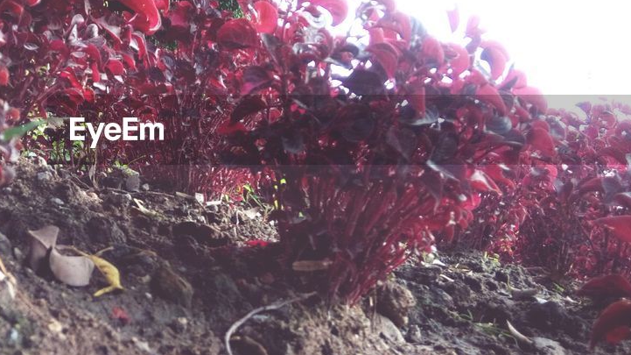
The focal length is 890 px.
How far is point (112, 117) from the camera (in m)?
0.946
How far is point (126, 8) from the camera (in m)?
0.792
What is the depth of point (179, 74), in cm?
84.7
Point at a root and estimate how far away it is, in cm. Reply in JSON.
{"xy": [252, 315], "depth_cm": 66.1}
